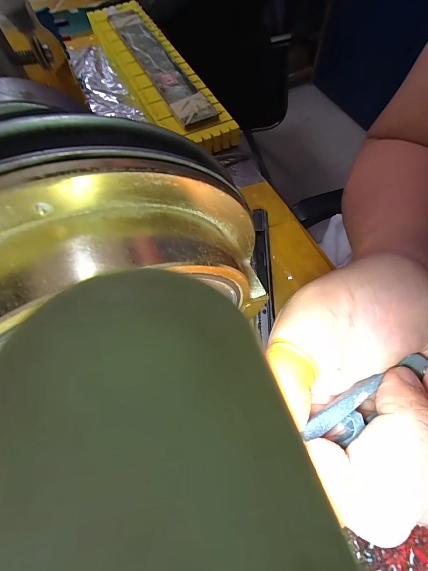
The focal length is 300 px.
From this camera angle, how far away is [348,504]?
0.289 feet

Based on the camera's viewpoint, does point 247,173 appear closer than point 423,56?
No

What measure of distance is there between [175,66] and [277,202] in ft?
0.777

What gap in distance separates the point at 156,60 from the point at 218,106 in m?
0.119

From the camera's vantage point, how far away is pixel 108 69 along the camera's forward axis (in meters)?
0.442

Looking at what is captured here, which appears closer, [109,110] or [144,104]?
[144,104]

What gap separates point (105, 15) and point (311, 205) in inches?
16.65

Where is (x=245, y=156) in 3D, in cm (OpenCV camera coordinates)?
(3.9, -15.6, 35.0)

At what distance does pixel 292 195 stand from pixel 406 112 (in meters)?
1.148

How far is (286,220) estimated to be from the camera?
305mm

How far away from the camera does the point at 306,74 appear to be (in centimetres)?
144.7

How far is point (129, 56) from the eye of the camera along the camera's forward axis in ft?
1.346

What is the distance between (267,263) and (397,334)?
0.579 ft

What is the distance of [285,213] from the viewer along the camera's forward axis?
0.312 m

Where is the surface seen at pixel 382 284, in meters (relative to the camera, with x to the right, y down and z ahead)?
(0.063, -0.001, 0.107)

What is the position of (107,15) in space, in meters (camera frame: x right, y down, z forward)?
(-0.156, -0.409, 0.449)

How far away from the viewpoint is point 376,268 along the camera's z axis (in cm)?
11.3

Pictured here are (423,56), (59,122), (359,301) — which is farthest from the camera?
(423,56)

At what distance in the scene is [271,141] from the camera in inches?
55.76

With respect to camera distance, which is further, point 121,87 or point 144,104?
point 121,87

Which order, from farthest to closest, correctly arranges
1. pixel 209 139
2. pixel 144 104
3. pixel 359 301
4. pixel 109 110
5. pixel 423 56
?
pixel 109 110 > pixel 144 104 > pixel 209 139 > pixel 423 56 > pixel 359 301

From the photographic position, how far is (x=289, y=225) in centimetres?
30.3

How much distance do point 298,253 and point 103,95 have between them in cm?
35.9
